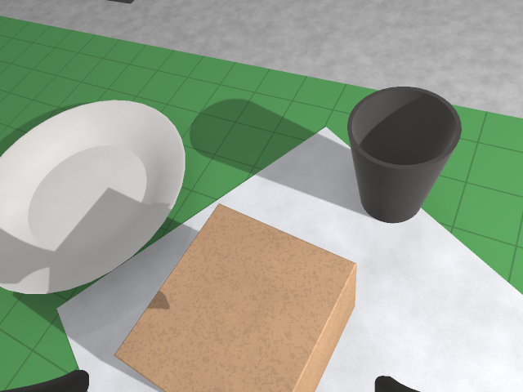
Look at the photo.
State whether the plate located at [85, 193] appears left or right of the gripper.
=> left
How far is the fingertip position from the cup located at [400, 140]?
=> 240 millimetres
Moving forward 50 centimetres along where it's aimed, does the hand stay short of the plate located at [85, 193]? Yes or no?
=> no
